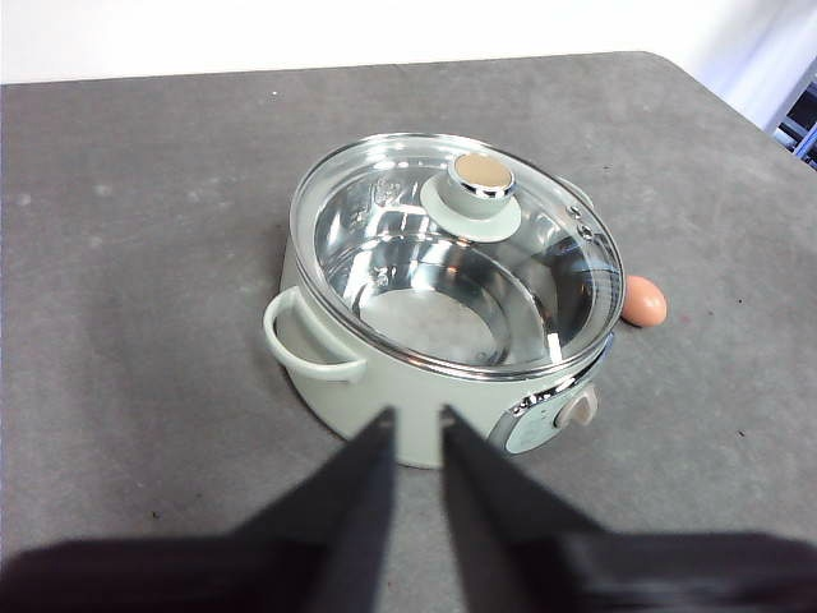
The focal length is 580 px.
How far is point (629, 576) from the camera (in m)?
0.052
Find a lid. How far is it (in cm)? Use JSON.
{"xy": [461, 258], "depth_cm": 51.3}
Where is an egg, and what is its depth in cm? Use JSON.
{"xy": [645, 303], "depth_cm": 56.9}
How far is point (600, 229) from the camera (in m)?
0.448
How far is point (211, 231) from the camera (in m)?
0.558
